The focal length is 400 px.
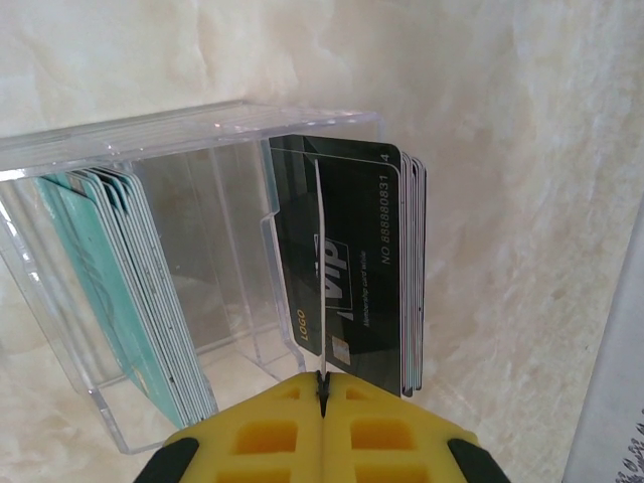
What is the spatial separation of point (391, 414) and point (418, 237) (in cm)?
5.3

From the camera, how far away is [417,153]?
201mm

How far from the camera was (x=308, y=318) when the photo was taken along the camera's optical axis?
15.2 centimetres

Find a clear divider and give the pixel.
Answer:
(247,252)

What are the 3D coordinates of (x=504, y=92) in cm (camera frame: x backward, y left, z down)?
(-21.1, -9.8, -8.3)

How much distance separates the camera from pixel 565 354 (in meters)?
0.36

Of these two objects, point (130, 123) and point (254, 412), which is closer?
point (254, 412)

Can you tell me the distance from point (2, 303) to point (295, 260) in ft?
0.36

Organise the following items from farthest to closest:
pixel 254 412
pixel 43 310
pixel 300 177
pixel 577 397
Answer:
pixel 577 397
pixel 43 310
pixel 300 177
pixel 254 412

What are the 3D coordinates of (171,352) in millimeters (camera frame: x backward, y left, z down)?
(-117, 45, 32)

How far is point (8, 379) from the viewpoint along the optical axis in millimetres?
154

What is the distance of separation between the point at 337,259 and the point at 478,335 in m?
0.20

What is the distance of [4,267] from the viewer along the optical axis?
139mm

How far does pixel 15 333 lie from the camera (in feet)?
0.49

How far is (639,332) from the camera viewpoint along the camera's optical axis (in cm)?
38.6

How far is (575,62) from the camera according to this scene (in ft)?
0.74

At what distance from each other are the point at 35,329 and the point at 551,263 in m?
0.32

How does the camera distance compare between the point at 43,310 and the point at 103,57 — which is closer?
the point at 103,57
